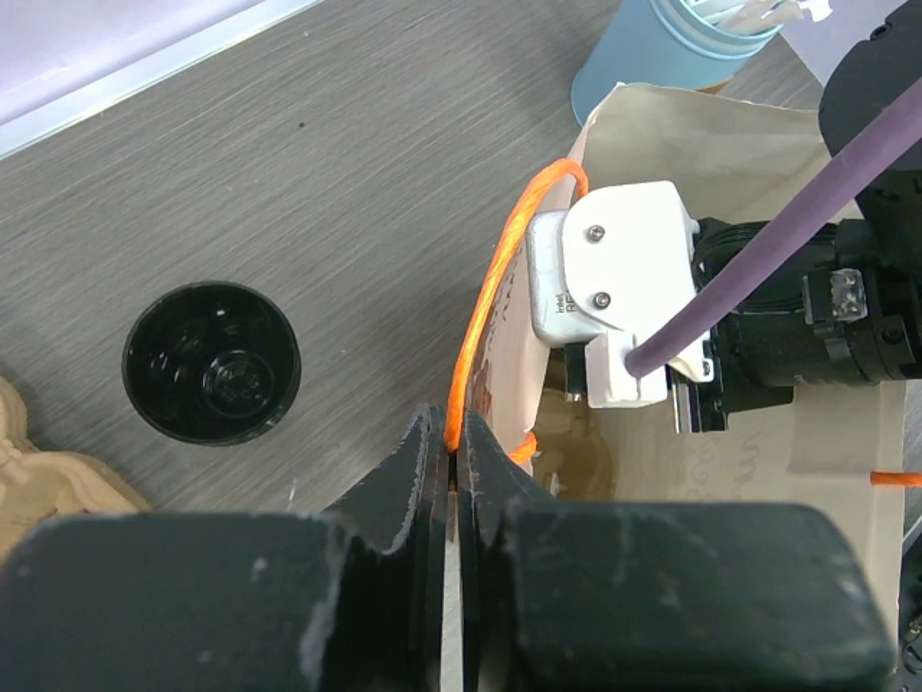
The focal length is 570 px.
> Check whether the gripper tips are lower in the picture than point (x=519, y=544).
no
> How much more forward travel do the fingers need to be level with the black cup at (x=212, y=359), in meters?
roughly 0.157 meters
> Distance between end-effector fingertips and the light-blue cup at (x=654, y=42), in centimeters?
roughly 38.7 centimeters
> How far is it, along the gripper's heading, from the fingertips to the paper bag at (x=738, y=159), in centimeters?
roughly 14.9 centimeters
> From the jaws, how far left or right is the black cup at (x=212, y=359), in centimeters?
left by 16.3 centimeters
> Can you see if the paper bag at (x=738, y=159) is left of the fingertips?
no
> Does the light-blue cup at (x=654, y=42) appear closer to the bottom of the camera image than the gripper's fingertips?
no
